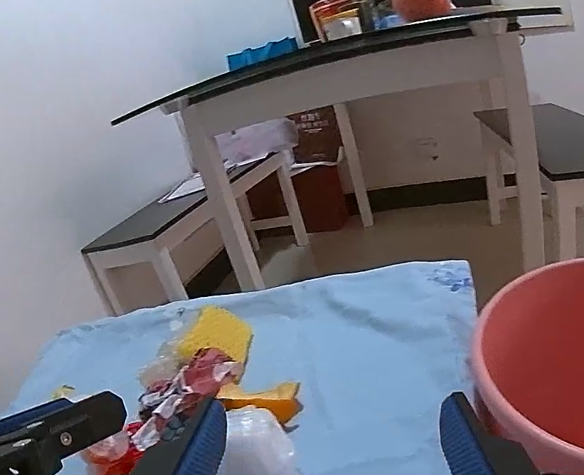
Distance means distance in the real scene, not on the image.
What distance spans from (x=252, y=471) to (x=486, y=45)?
67.0 cm

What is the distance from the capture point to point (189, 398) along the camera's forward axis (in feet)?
0.85

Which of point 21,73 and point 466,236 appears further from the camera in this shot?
point 466,236

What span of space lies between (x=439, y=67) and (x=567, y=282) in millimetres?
463

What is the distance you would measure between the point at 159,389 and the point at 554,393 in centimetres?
33.8

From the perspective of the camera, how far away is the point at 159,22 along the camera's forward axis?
162.2 centimetres

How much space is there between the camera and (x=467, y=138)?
1785 millimetres

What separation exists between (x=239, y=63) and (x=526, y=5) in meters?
1.27

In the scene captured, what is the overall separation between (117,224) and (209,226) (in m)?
0.52

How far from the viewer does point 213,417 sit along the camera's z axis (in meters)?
0.11

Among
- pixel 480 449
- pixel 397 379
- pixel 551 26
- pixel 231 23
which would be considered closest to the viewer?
pixel 480 449

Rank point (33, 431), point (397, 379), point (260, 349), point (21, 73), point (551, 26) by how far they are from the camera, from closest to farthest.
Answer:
point (33, 431), point (397, 379), point (260, 349), point (21, 73), point (551, 26)

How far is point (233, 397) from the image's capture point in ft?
0.97

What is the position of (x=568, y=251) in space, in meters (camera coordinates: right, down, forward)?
(0.538, 0.013, 0.735)

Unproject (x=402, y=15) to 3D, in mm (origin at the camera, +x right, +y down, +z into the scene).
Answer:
(149, -323, 558)

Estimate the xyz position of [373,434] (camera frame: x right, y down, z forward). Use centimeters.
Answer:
(5.3, 12.9, 26.4)

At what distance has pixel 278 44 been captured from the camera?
181.5 centimetres

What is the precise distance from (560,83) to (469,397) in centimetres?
176.8

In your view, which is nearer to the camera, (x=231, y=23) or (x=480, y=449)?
(x=480, y=449)

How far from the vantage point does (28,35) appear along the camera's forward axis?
41.32 inches

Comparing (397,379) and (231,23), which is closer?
(397,379)

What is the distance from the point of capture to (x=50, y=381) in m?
0.45

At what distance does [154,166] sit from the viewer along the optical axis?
5.124 ft
